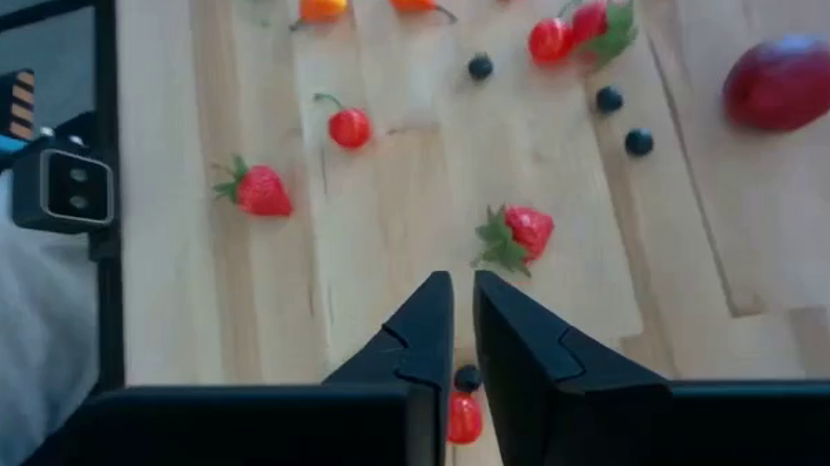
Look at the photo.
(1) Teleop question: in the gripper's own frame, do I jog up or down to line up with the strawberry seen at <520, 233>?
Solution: down
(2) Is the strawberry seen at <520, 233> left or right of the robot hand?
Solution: right
